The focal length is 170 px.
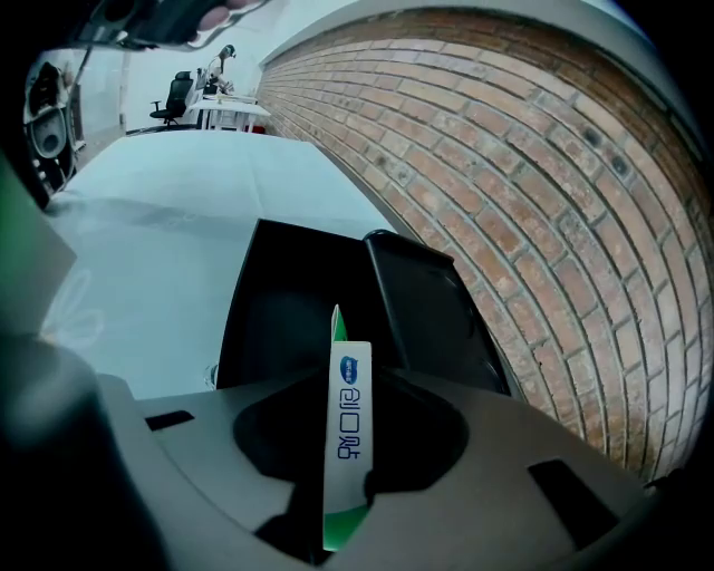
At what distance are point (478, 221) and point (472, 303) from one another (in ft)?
0.750

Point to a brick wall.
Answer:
(536, 191)

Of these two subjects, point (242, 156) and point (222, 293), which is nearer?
point (222, 293)

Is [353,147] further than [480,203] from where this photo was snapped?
Yes

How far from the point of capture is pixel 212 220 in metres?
0.172

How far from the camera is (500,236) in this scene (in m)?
0.268

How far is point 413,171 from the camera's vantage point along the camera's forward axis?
37.3 centimetres

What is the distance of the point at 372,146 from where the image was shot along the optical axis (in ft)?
1.460

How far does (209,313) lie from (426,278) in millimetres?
210

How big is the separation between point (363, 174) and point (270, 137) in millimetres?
365

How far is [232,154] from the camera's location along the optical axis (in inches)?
11.34

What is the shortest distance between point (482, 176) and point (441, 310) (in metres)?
0.323

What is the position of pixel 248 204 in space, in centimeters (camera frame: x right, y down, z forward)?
(-16.4, -12.0, 21.6)

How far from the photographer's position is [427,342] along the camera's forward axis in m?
0.120

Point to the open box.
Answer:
[296,313]

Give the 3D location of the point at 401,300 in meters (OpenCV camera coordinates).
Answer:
(0.036, 0.014, 0.135)

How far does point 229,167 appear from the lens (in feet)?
0.825

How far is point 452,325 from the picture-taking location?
0.471 feet

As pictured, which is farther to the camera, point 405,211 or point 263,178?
point 405,211
